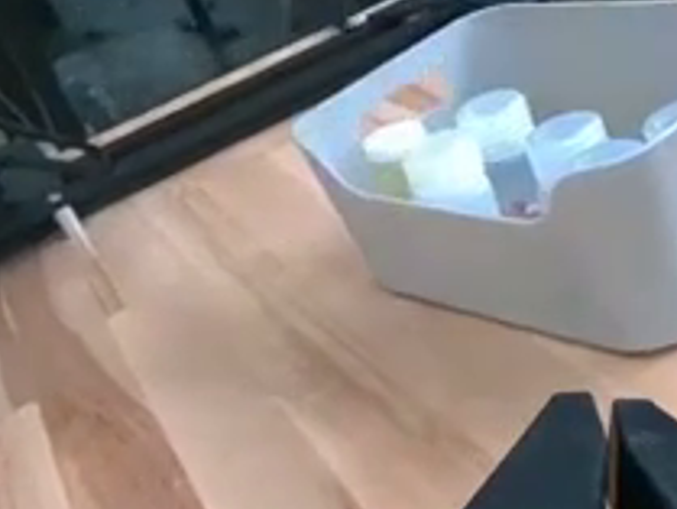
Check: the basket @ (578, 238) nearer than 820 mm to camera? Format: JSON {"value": true}
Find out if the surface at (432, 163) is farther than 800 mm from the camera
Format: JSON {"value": false}
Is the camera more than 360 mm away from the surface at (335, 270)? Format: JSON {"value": true}
